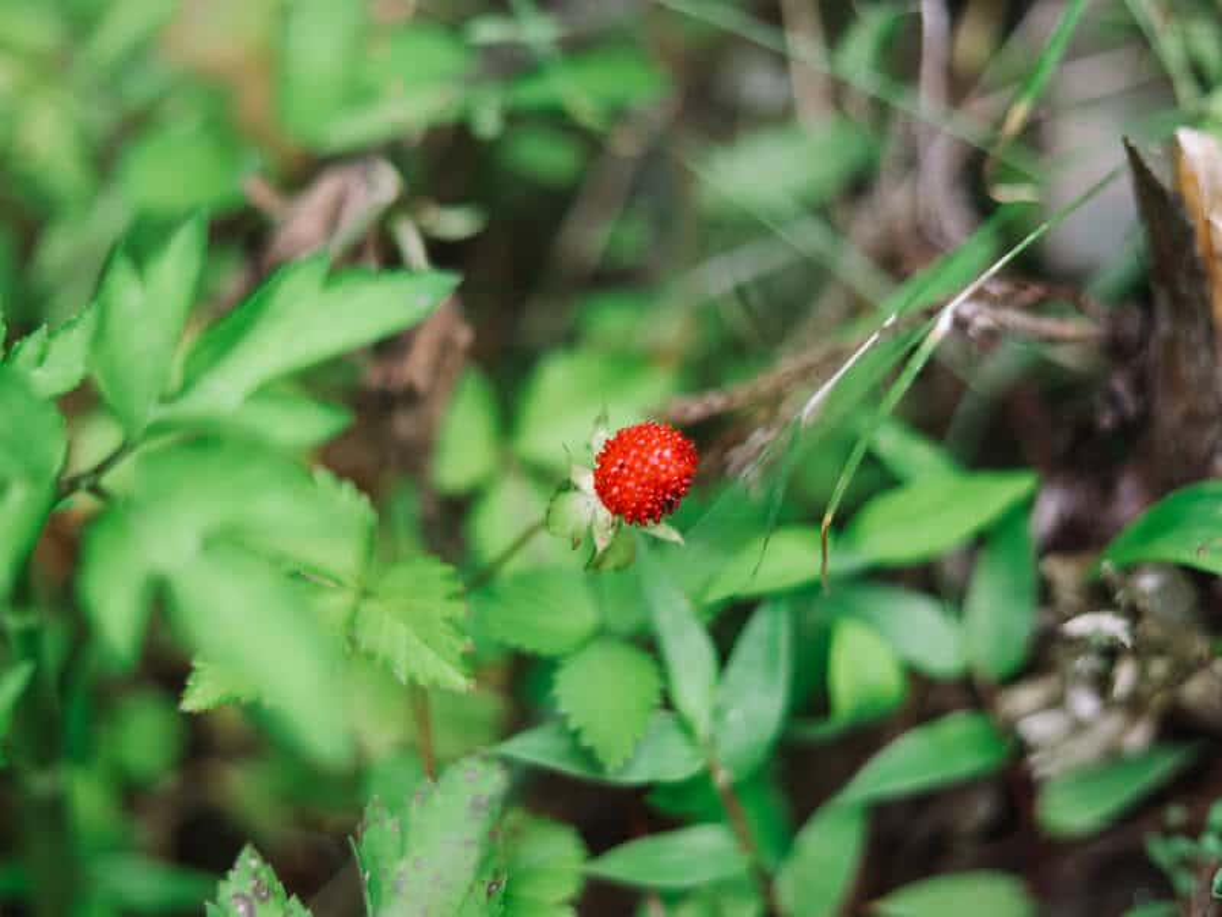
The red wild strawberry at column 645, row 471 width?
11 millimetres
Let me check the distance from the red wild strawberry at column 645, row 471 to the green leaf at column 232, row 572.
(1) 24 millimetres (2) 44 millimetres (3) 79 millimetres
(2)
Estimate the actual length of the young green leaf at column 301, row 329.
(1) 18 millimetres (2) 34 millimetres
(2)
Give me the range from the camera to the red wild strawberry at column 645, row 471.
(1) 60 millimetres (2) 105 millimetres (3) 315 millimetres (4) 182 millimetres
(4)
